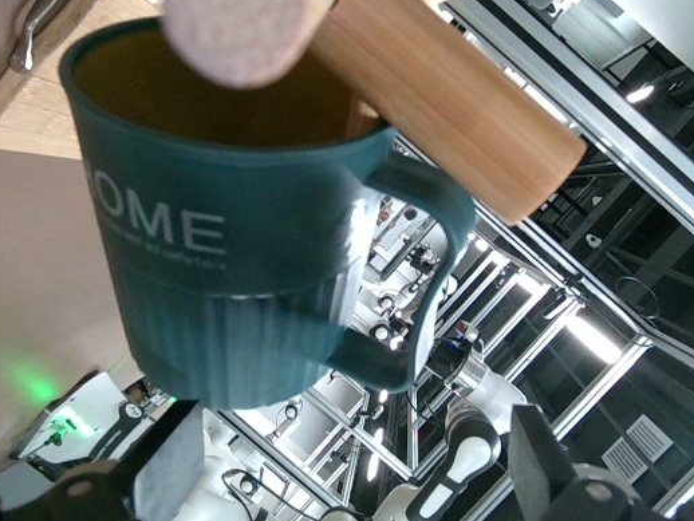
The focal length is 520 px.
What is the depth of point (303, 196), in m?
0.114
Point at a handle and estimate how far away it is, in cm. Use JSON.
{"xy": [379, 367], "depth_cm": 16.1}
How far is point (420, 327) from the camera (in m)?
0.148
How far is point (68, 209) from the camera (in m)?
0.553
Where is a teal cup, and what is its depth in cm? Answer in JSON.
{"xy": [236, 197], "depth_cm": 10.9}
